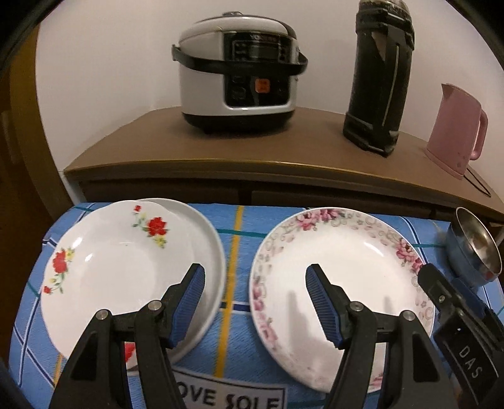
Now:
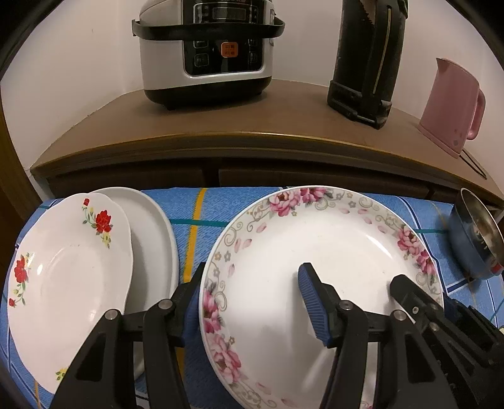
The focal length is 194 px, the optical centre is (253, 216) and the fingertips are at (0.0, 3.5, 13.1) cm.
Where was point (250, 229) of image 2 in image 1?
[283, 239]
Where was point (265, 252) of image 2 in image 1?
[293, 257]
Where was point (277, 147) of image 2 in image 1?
[301, 175]
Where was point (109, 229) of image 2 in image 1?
[163, 233]
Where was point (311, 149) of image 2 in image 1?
[329, 177]
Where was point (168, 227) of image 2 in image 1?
[216, 235]
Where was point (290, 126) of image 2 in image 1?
[311, 156]
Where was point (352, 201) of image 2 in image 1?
[360, 220]
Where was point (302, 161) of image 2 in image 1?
[321, 187]
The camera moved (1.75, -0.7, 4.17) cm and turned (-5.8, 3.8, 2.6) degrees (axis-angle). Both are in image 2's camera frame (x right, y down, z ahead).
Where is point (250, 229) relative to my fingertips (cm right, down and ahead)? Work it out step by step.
Match in image 1: (283, 239)
Lens distortion: small
Without the rotation = (283, 239) rotated by (5.8, -3.8, -2.6) degrees = (270, 218)
Parallax in x = 270 - 250 = 20 px
Pixels from centre = 270 - 253 = 17 px
Depth = (focal length * move right - pixels from centre * move ahead) / parallax = (194 * 1.75 - 17 * 4.17) / 20 = (339.5 - 70.89) / 20 = 268.61 / 20 = 13.4 cm
Right of the camera = (x - centre x) * depth / focal length = (250 - 253) * 13.4 / 194 = -0.2 cm
Down from the camera = (y - centre y) * depth / focal length = (229 - 216) * 13.4 / 194 = 0.9 cm
From the fingertips = (right, down, depth) - fingertips = (-0.2, 0.9, 13.4) - (0.0, 3.5, 13.1) = (-0.2, -2.6, 0.3) cm
Would the fingertips close on that exact spot? no
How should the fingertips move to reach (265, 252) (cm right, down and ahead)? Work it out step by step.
Match in image 1: (293, 257)
Lens distortion: small
Without the rotation = (293, 257) rotated by (5.8, -3.8, -2.6) degrees = (281, 235)
Parallax in y = 235 - 252 = -17 px
Pixels from centre = 235 - 216 = 19 px
Depth = (focal length * move down - pixels from centre * move ahead) / parallax = (194 * (-0.7) - 19 * 4.17) / (-17) = (-135.8 - 79.23) / (-17) = -215.03 / (-17) = 12.6 cm
Right of the camera = (x - centre x) * depth / focal length = (265 - 253) * 12.6 / 194 = 0.8 cm
Down from the camera = (y - centre y) * depth / focal length = (252 - 216) * 12.6 / 194 = 2.3 cm
From the fingertips = (right, down, depth) - fingertips = (0.8, 2.3, 12.6) - (0.0, 3.5, 13.1) = (0.8, -1.2, -0.5) cm
Would the fingertips close on that exact spot? maybe
